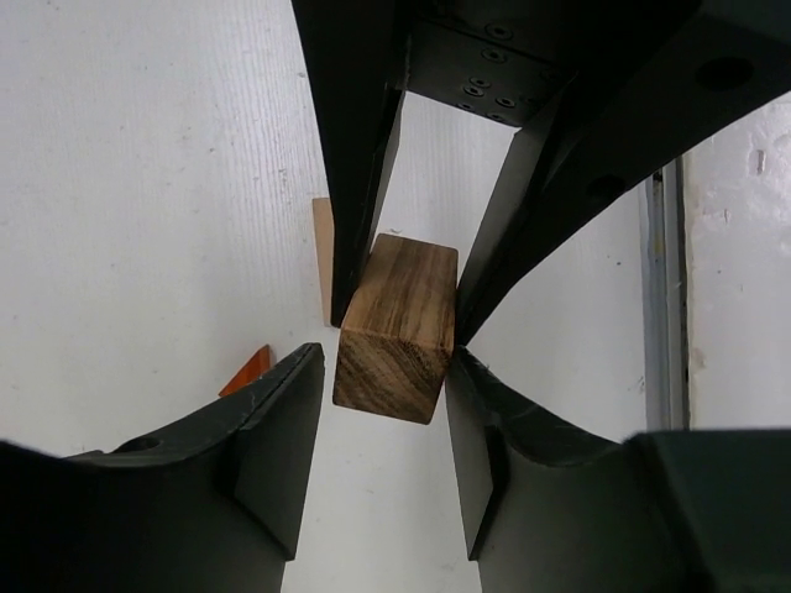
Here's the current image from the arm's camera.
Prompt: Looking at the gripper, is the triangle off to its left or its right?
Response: Easy: left.

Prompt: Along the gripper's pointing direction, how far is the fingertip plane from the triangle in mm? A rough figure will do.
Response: I'd say 91 mm.

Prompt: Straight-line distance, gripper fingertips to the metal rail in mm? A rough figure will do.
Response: That's about 295 mm.

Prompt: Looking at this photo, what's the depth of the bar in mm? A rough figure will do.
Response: I'd say 342 mm.

